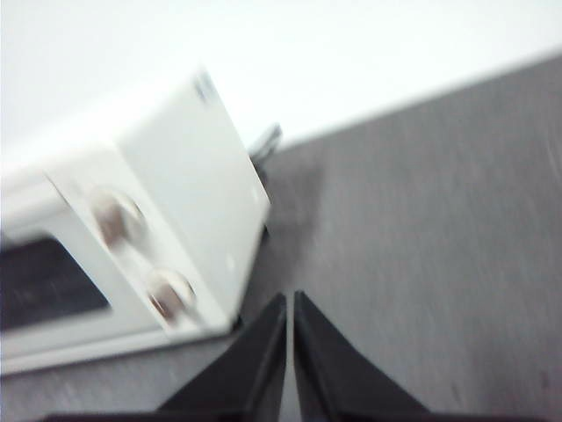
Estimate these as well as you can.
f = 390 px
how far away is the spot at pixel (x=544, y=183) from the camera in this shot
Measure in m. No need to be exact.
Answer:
around 0.38m
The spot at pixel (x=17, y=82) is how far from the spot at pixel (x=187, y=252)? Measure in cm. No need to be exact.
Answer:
around 65cm
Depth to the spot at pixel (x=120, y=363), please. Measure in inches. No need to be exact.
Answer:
around 16in
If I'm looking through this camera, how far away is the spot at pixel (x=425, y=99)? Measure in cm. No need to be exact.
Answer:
around 67cm
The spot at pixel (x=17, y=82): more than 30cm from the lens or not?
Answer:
yes
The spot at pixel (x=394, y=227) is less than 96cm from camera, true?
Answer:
yes
